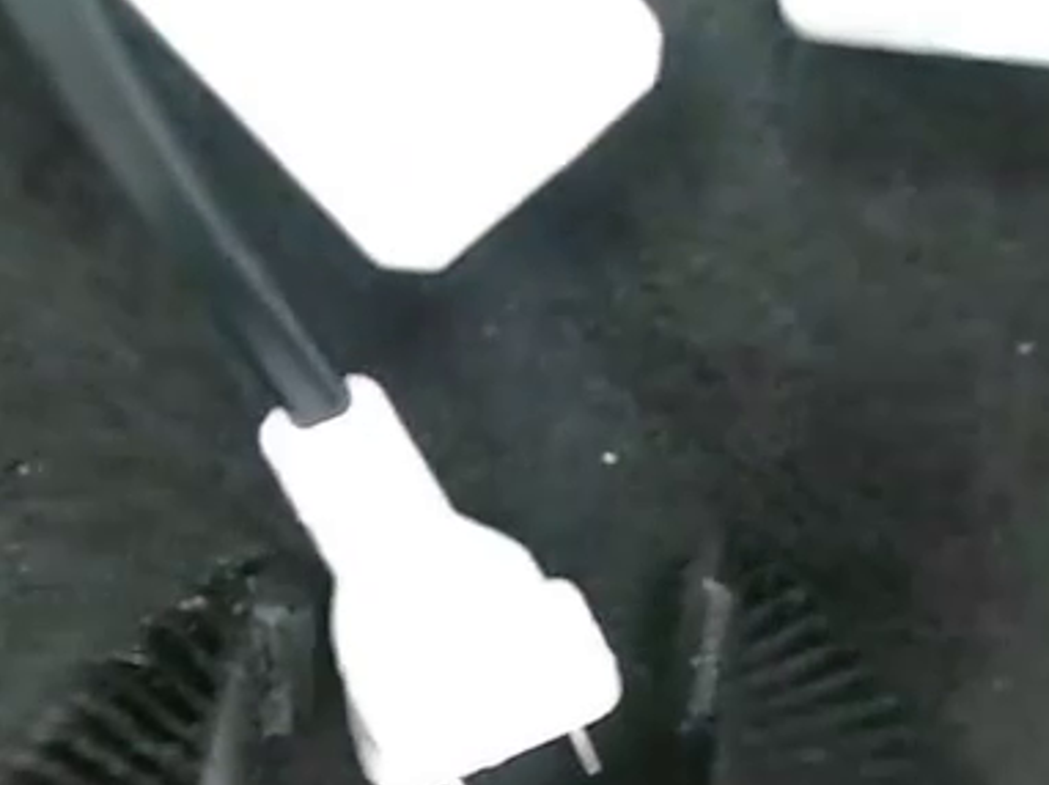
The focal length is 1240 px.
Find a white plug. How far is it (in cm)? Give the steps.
Pixel: (473, 660)
Endpoints: (349, 379), (508, 759)
Apparent span = sqrt((508 - 349)**2 + (759 - 379)**2) = 412 px
Real span ~ 3.8 cm
Distance = focal length * real span / apparent span = 1240 * 3.8 / 412 = 11.4 cm
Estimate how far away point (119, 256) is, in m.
0.103
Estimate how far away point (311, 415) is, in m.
0.105
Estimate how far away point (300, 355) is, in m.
0.102
